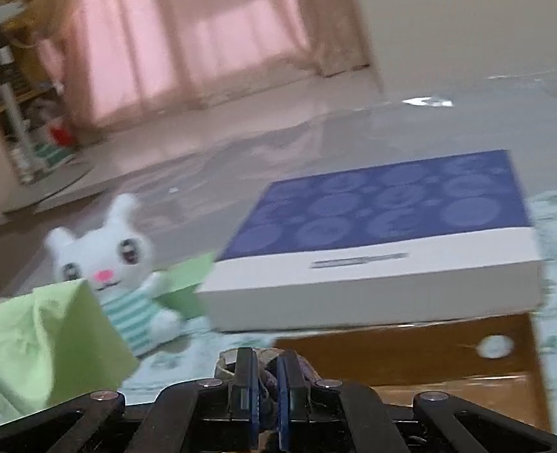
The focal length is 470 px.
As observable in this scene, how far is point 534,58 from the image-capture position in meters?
1.109

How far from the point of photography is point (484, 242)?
1.402 ft

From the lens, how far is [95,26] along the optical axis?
1949 millimetres

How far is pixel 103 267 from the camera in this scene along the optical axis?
51.0 cm

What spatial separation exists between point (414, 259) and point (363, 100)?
38.18 inches

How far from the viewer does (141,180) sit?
1.210m

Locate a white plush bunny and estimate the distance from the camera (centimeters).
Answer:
[111,264], 51.2 centimeters

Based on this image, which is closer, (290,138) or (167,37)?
(290,138)

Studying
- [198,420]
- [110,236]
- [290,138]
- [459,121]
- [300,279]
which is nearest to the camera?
[198,420]

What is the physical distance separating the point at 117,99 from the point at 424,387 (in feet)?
6.733

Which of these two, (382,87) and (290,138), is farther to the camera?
(382,87)

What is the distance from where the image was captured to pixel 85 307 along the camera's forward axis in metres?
0.197

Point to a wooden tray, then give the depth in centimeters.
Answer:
[427,359], 36.8 centimeters

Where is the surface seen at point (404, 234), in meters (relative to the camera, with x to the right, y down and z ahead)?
(0.130, 0.007, 0.490)

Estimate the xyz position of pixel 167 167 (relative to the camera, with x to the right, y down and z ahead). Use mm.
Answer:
(-290, -154, 1237)

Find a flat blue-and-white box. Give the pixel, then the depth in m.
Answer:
(381,238), 0.498 m

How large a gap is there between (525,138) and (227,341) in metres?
0.597

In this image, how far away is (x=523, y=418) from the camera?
30.9cm

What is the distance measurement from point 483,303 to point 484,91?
79.8cm

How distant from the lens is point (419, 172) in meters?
0.611
